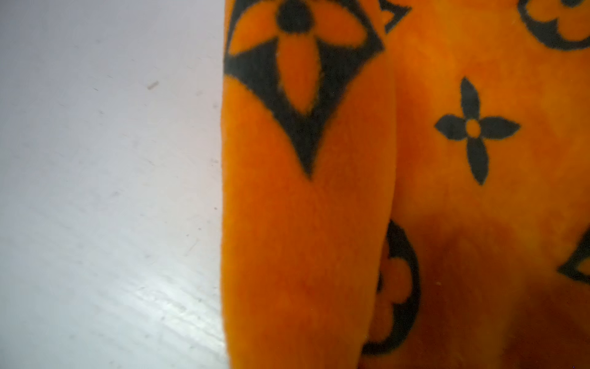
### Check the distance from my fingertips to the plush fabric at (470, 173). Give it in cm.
11.4 cm

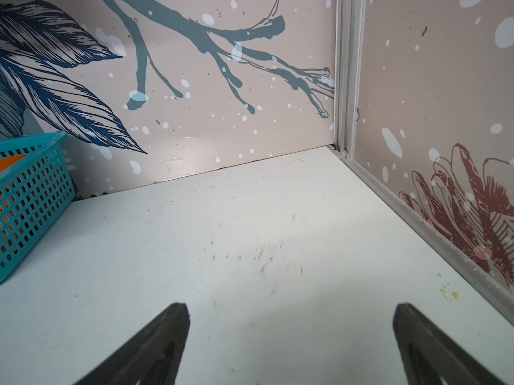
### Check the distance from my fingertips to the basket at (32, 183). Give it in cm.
43.3 cm

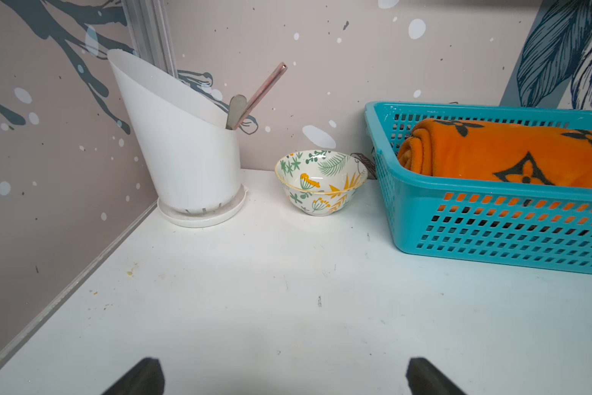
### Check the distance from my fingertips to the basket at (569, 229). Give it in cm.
30.2 cm

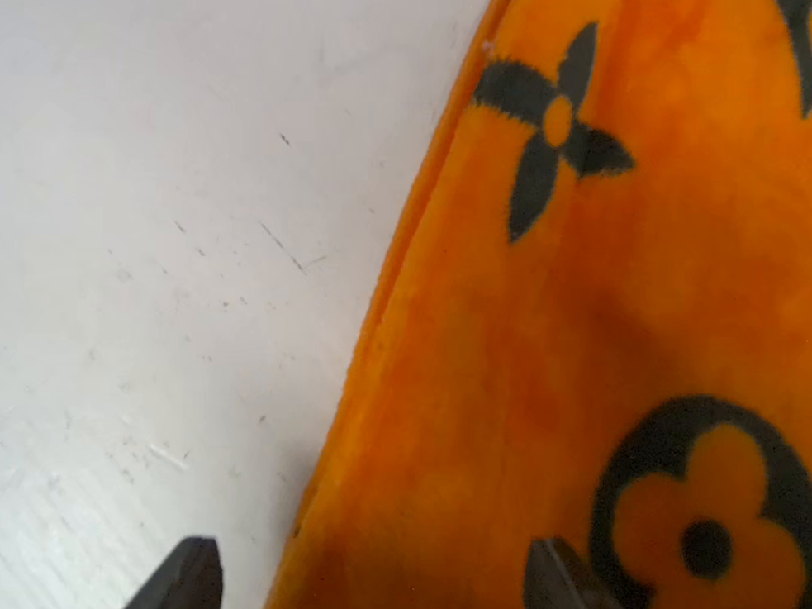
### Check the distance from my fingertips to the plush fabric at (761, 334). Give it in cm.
10.5 cm

